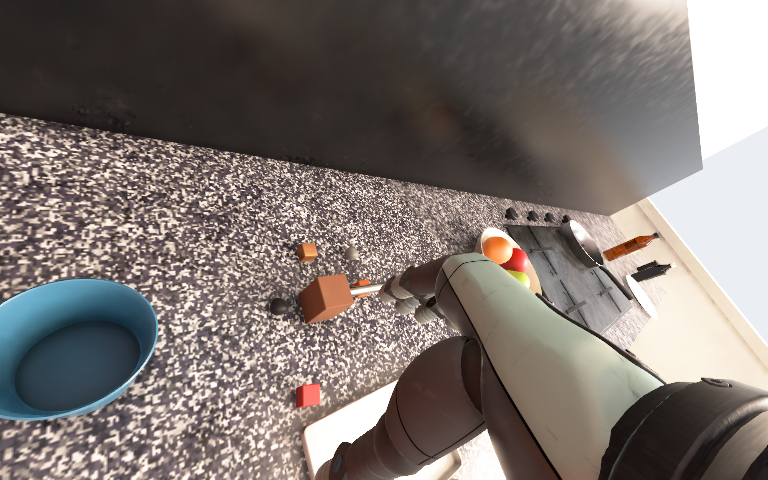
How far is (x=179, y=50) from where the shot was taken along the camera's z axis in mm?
366

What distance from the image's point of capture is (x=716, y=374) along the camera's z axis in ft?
7.648

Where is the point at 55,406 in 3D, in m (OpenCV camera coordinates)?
(-0.304, 0.154, 0.268)

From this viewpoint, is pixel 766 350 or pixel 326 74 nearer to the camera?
pixel 326 74

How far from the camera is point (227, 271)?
16.71 inches

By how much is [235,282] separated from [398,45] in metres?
0.445

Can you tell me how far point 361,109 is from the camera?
550mm

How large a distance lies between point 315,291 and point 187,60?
1.153 ft

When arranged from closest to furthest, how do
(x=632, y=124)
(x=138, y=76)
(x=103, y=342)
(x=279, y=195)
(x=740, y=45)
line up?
(x=103, y=342) → (x=138, y=76) → (x=279, y=195) → (x=632, y=124) → (x=740, y=45)

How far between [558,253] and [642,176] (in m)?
0.995

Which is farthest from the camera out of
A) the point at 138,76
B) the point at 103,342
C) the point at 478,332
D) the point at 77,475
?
the point at 138,76

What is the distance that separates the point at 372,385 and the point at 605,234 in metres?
2.303

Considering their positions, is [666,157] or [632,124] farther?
[666,157]

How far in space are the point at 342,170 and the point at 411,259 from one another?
0.884 ft

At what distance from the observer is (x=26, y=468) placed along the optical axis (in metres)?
0.247

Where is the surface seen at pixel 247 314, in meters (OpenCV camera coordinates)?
(-0.194, 0.106, 0.411)

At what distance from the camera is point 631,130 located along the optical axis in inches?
42.02

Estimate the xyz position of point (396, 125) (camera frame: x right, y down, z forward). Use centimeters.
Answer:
(2.7, -24.6, 62.1)

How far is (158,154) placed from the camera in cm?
45.2

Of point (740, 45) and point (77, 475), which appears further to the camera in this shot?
point (740, 45)

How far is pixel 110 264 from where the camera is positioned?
34.9 cm

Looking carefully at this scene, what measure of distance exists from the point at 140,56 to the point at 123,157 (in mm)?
145

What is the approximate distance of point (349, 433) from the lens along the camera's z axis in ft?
1.340
